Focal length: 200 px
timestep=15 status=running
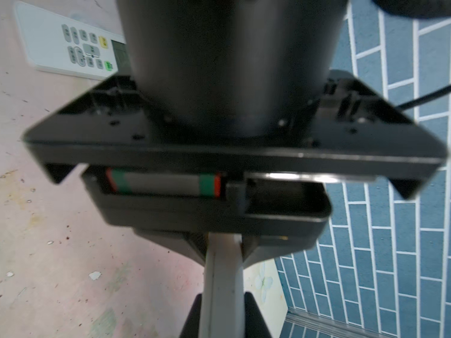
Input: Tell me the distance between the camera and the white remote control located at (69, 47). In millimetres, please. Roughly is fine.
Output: About 220 millimetres.
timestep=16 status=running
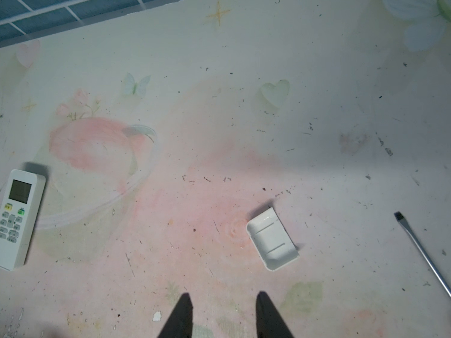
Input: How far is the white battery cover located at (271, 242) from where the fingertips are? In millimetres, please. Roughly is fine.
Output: About 142 millimetres.
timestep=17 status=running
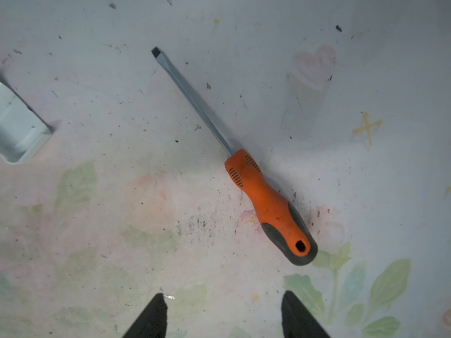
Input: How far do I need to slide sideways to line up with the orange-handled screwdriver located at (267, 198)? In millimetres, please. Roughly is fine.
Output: Right by 38 millimetres.
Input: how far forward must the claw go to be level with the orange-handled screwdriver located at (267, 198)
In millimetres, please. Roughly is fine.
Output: About 76 millimetres.
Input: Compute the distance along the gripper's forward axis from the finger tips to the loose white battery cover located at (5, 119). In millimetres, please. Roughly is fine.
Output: About 108 millimetres.
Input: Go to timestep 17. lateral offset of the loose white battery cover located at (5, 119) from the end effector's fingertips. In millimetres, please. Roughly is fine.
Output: Left by 171 millimetres.
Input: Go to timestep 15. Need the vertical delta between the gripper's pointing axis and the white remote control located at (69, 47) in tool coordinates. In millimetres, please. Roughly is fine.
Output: Up by 117 millimetres.
